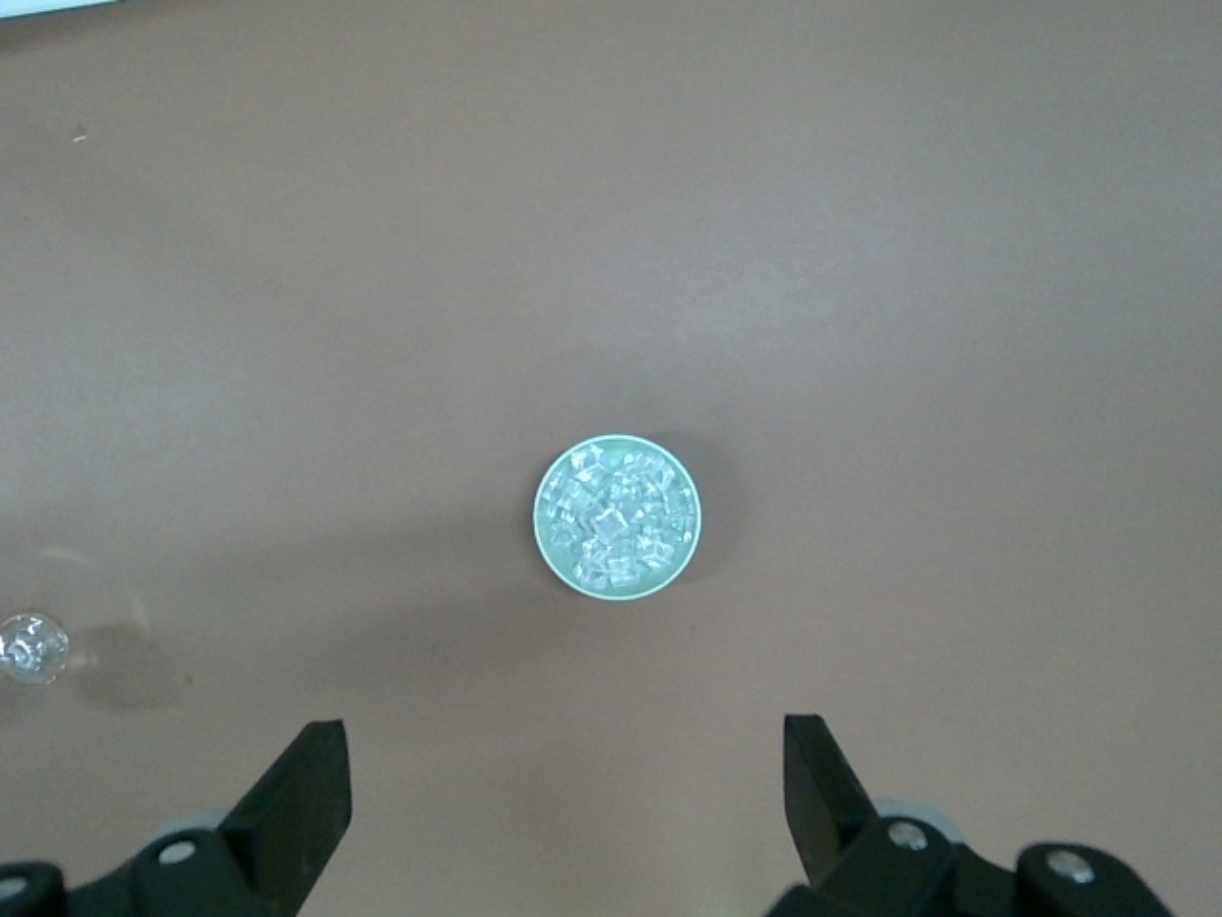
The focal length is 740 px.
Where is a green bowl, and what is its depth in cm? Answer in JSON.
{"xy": [617, 501], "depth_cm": 61.0}
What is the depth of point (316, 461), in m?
0.65
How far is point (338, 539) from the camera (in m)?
0.65
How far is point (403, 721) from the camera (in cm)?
67.0
